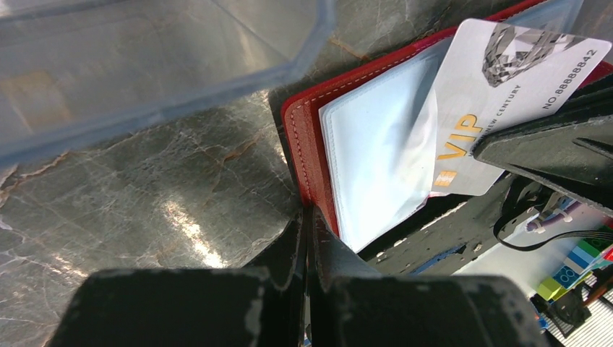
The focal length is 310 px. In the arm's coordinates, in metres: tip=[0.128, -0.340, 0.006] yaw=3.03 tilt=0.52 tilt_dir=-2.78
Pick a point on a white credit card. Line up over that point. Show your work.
White credit card: pixel (514, 70)
Where the gripper would land: (305, 211)
Gap right in the picture: about 0.072 m
Gap up in the picture: about 0.066 m
Picture right, in the arm's axes = (cos(yaw), sin(yaw)) = (cos(3.03), sin(3.03)) = (-0.994, 0.111)
Picture up, in the arm's axes = (-sin(yaw), cos(yaw)) = (-0.111, -0.994)
Move = gap right * picture right + gap up * picture up = 0.072 * (-0.994, 0.111) + 0.066 * (-0.111, -0.994) = (-0.079, -0.058) m
New position = tip + move = (0.128, -0.340) + (-0.079, -0.058) = (0.049, -0.398) m
Length of the move = sqrt((-0.079)^2 + (-0.058)^2) = 0.098 m
Lined up before moving (within 0.02 m)? 0.098 >= 0.02, so no
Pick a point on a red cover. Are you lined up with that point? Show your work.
Red cover: pixel (301, 106)
Where the gripper would land: (305, 211)
Gap right in the picture: about -0.003 m
Gap up in the picture: about 0.057 m
Picture right, in the arm's axes = (cos(yaw), sin(yaw)) = (cos(3.03), sin(3.03)) = (-0.994, 0.111)
Picture up, in the arm's axes = (-sin(yaw), cos(yaw)) = (-0.111, -0.994)
Move = gap right * picture right + gap up * picture up = -0.003 * (-0.994, 0.111) + 0.057 * (-0.111, -0.994) = (-0.003, -0.057) m
New position = tip + move = (0.128, -0.340) + (-0.003, -0.057) = (0.125, -0.397) m
Length of the move = sqrt((-0.003)^2 + (-0.057)^2) = 0.057 m
Lined up (within 0.02 m)? 0.057 >= 0.02, so no
